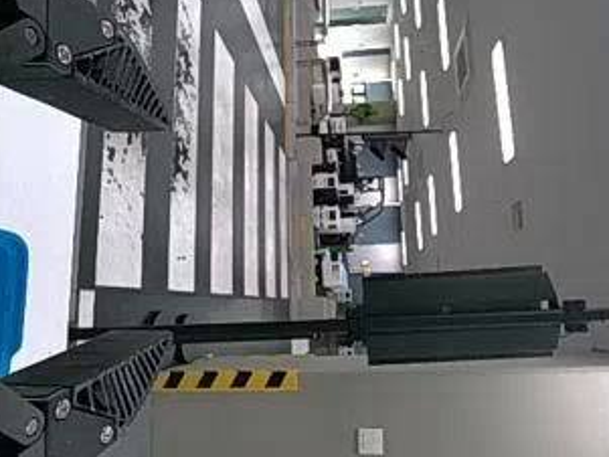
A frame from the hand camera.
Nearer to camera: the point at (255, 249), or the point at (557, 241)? point at (557, 241)
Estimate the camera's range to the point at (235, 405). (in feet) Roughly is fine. 8
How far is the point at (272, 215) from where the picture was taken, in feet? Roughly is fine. 19
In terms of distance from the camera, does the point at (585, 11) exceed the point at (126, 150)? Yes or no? Yes.
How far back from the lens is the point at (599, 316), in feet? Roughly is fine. 5
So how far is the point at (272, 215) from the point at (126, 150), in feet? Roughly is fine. 12
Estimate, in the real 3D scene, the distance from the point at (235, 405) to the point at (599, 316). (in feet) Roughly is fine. 6
